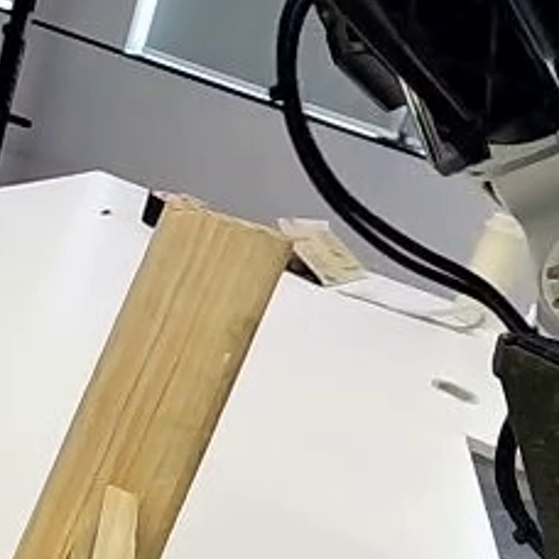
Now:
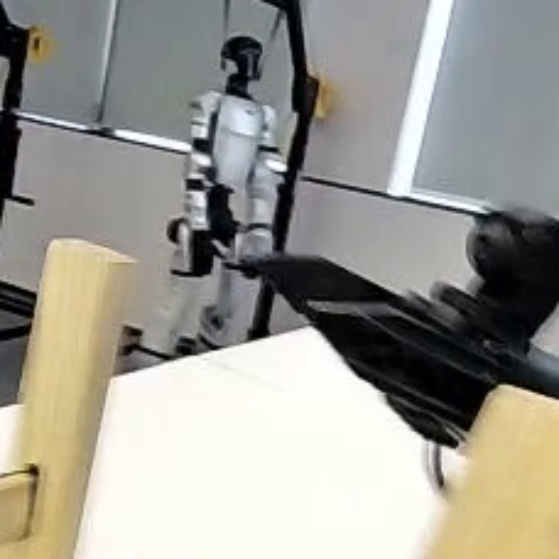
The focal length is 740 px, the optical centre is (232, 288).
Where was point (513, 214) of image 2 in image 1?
moved
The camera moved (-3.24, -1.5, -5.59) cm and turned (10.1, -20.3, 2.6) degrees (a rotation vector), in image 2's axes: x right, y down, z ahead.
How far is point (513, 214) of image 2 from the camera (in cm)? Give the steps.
Match in image 1: it moved, so can't triangulate
Estimated depth: about 28.4 cm
